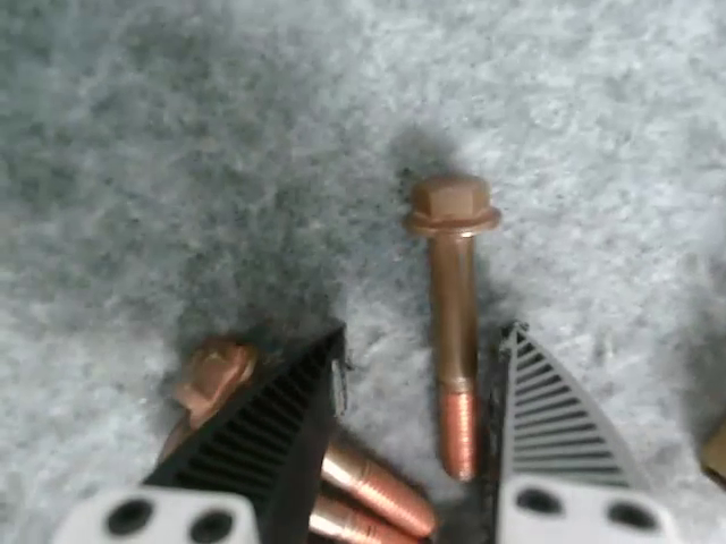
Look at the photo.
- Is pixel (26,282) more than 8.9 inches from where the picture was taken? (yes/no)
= No.
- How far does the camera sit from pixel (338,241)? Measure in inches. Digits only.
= 4.3
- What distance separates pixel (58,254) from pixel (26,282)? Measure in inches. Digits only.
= 0.3
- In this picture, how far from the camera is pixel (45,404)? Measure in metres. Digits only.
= 0.107
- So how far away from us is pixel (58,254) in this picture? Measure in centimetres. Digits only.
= 10.0
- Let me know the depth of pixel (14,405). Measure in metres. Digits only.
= 0.106
